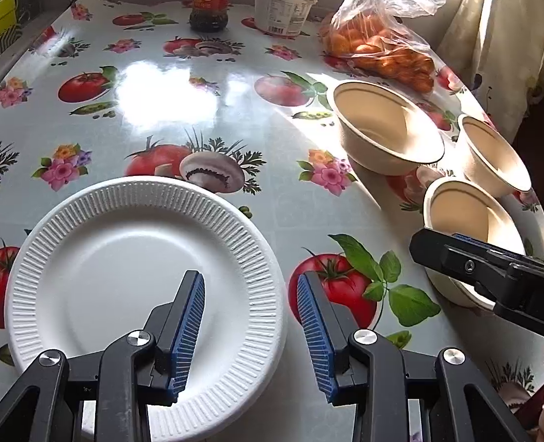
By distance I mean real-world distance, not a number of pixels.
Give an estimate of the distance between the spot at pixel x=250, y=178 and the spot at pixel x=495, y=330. Roughly 27.4cm
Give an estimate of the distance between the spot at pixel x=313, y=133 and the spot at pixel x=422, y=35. Roughly 66.2cm
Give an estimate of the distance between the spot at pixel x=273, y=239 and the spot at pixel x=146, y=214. Roughly 9.4cm
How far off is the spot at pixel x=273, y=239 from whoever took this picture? Roughly 22.9cm
